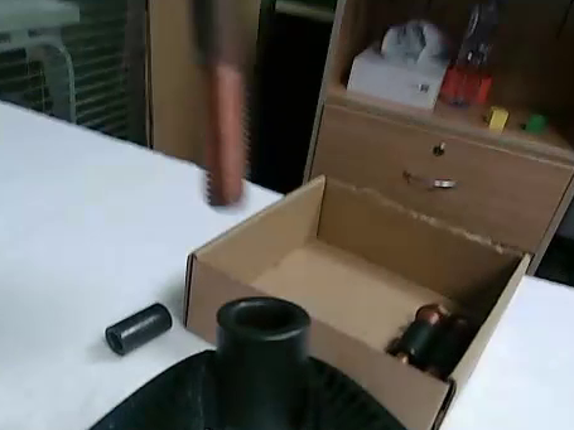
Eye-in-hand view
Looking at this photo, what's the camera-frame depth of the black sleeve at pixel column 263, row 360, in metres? 0.120 metres
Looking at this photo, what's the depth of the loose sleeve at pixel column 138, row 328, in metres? 0.304 metres
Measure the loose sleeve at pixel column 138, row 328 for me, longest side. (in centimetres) 3.6 centimetres
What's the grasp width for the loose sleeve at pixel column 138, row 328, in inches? 0.7 inches
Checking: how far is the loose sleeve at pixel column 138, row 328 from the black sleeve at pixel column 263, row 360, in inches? 7.8 inches
